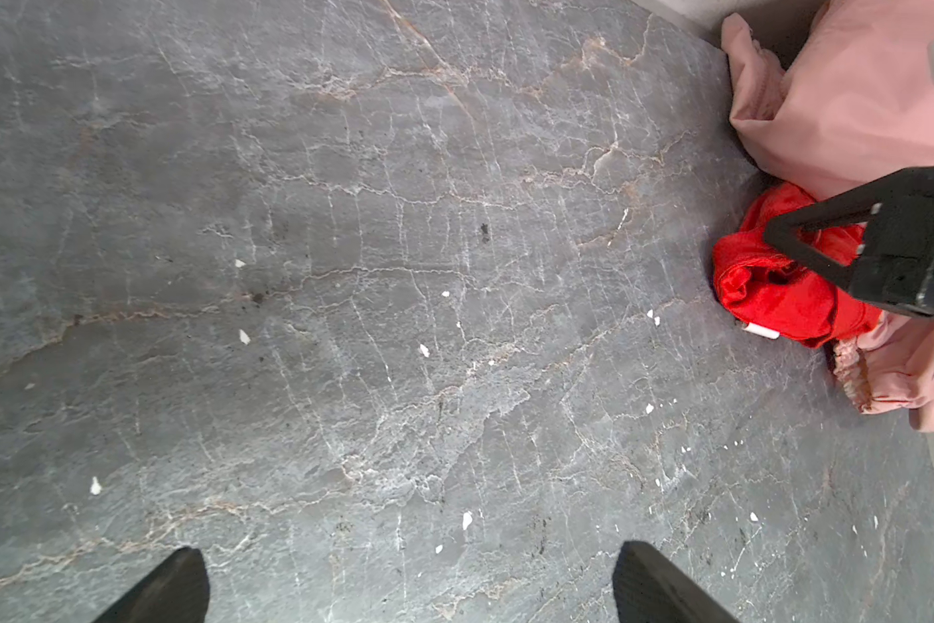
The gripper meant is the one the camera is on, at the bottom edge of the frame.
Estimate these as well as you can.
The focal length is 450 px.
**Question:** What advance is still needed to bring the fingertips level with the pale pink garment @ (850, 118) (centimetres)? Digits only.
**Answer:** 28.2

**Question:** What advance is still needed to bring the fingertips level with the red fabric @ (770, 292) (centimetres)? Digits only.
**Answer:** 21.6

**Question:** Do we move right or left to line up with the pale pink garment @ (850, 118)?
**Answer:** right

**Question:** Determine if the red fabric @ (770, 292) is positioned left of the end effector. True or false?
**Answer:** False

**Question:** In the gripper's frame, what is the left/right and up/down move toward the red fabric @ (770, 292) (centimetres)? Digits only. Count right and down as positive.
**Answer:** [24.6, 3.0]

